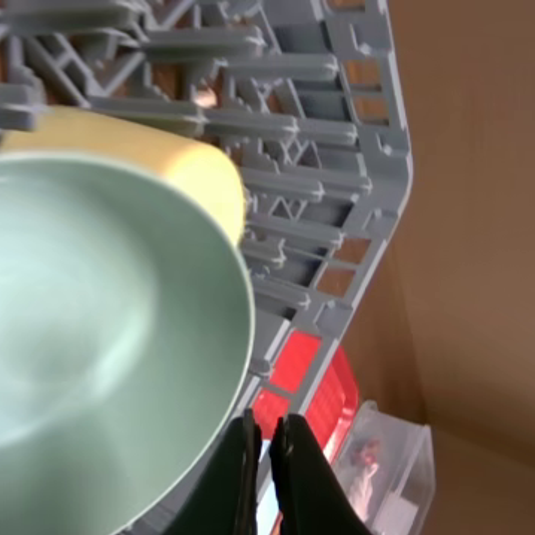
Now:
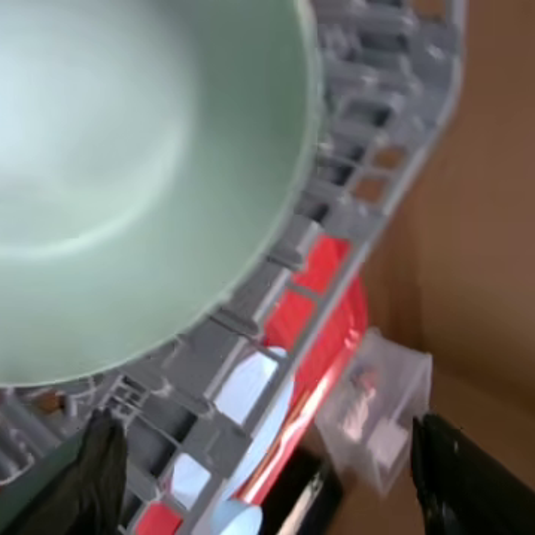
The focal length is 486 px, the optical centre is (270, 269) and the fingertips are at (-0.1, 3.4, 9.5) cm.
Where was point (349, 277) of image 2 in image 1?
[322, 373]
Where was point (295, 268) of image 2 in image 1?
[264, 376]
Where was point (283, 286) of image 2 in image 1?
[256, 390]
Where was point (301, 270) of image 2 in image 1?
[272, 374]
